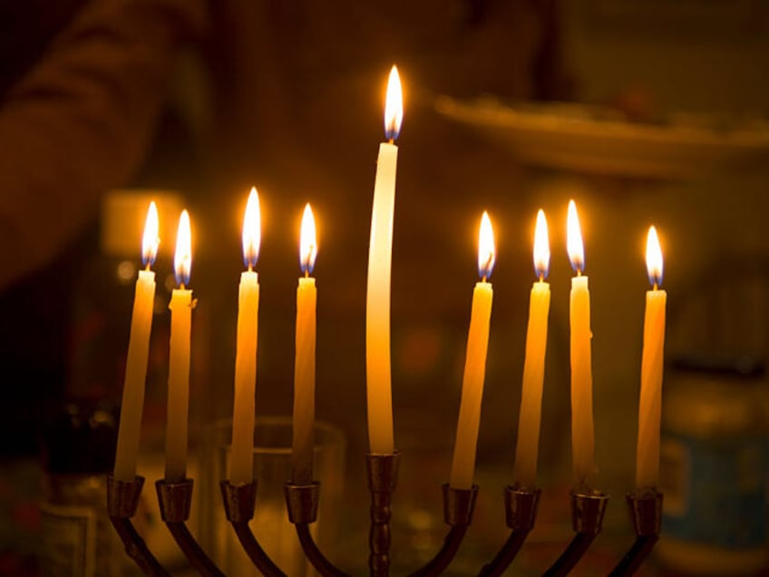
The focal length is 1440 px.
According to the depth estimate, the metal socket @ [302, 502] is 52 cm from the camera.
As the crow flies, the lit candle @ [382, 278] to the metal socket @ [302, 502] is 9 cm.
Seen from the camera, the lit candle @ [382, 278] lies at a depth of 51 cm.
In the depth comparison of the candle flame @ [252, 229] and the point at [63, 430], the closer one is the candle flame @ [252, 229].
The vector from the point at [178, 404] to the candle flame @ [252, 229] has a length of 7 cm.
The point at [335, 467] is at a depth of 64 cm.
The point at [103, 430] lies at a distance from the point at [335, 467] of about 11 cm.
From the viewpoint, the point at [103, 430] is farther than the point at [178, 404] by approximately 14 cm.
